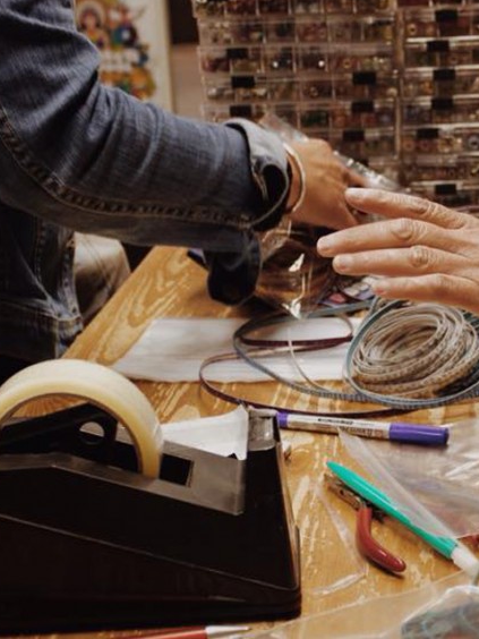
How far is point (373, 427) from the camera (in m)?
0.942
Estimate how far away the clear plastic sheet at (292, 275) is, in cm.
129.9
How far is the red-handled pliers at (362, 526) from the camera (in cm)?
77.1
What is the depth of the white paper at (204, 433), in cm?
95.4
